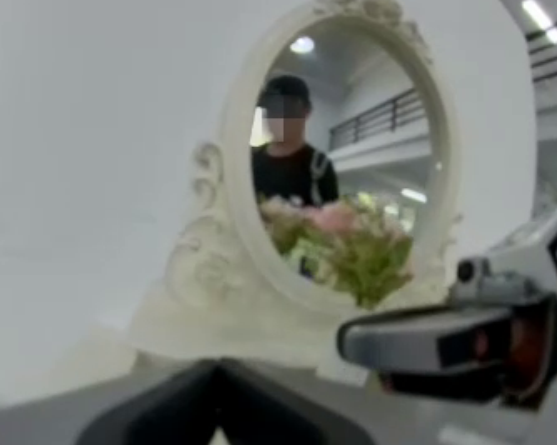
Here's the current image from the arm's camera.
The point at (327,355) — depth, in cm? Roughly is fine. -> 35 cm
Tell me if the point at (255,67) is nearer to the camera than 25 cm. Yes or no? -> no
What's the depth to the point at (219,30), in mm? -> 418 mm
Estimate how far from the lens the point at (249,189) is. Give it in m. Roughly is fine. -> 0.43 m
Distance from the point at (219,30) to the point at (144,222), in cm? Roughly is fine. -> 41 cm
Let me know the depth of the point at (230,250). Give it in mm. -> 441 mm
